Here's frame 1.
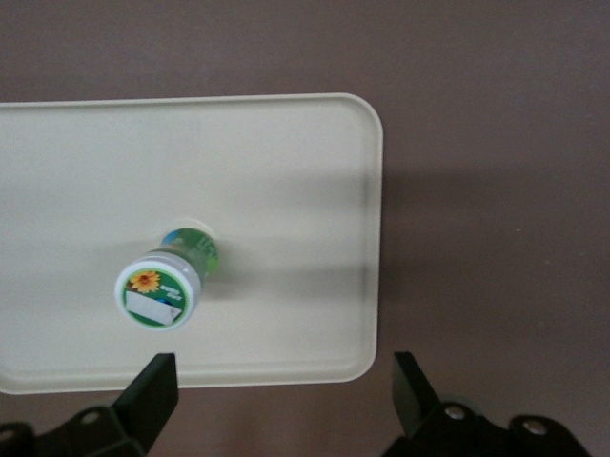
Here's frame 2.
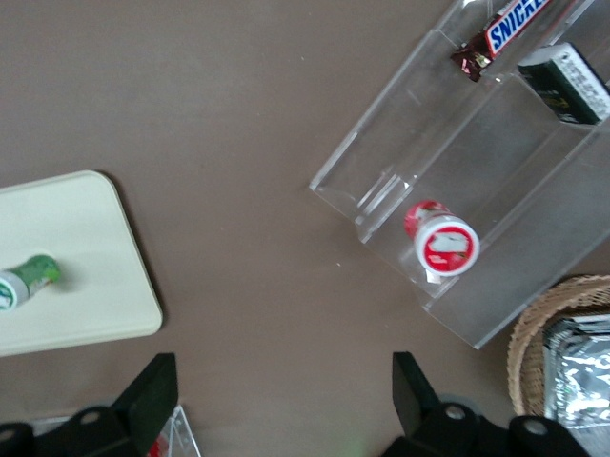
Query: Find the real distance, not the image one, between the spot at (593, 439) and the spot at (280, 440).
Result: About 47.8 centimetres.
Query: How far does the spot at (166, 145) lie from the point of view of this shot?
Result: About 49.4 centimetres.
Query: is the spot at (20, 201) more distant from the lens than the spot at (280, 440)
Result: No.
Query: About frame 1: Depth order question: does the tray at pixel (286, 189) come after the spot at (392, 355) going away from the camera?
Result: No.
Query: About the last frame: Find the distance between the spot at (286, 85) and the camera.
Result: About 45.9 centimetres.
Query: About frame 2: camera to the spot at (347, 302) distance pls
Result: About 54.8 centimetres.
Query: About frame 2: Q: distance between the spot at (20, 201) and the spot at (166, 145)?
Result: About 24.6 centimetres.
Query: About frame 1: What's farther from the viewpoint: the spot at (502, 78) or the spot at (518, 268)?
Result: The spot at (518, 268).
